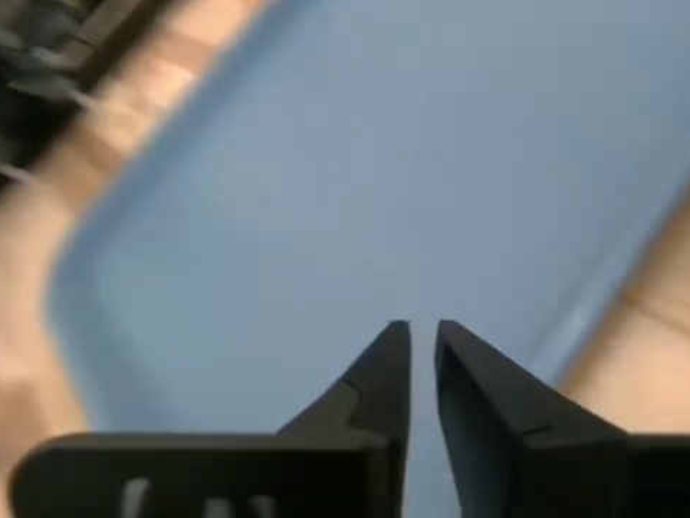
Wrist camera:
please estimate depth for pixel <12, 494>
1.5 in
How far is pixel <401, 170> from pixel <12, 494>?
9.9 in
In this picture, how far from the camera is pixel <401, 170>?
10.7 in
Which of pixel <173, 370> and pixel <469, 453> is at the front, depth-wise?
Pixel <469, 453>
Does the camera see pixel <434, 74> at a greater distance than pixel <546, 367>?
Yes
